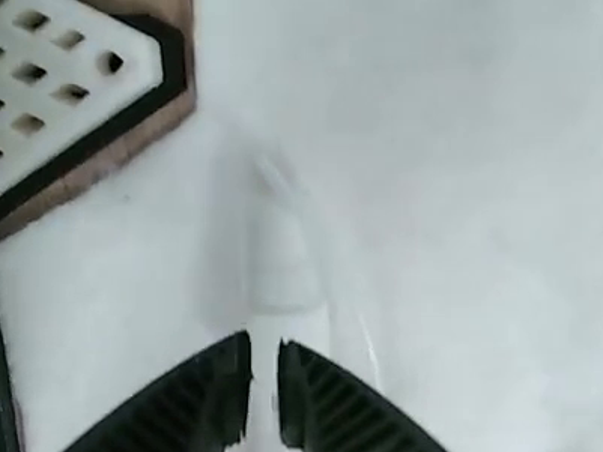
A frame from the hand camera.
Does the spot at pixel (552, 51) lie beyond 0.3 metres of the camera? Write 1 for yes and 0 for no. 0
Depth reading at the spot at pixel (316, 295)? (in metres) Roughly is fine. As far as I can tell, the spot at pixel (316, 295) is 0.16 metres from the camera.
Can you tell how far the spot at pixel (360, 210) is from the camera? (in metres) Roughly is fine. Relative to the camera, the spot at pixel (360, 210) sits at a depth of 0.15 metres.
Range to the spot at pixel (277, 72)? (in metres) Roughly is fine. The distance between the camera and the spot at pixel (277, 72) comes out to 0.15 metres.
